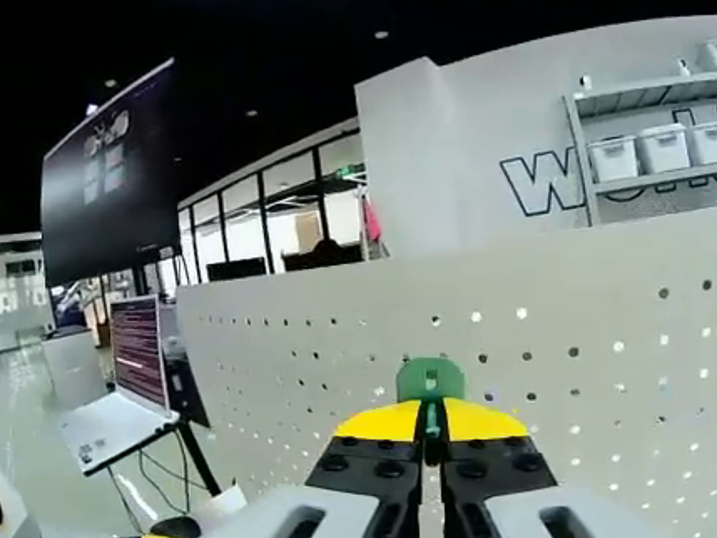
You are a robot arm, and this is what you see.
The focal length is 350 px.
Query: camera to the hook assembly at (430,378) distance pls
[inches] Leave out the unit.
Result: 4.9
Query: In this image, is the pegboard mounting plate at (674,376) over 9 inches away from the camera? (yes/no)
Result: No
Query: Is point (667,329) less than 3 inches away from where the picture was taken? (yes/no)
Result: No
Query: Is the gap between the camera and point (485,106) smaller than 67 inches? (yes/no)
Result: No
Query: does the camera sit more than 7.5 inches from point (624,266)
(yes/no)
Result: No
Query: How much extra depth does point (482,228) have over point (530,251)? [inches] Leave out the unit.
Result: 94.7
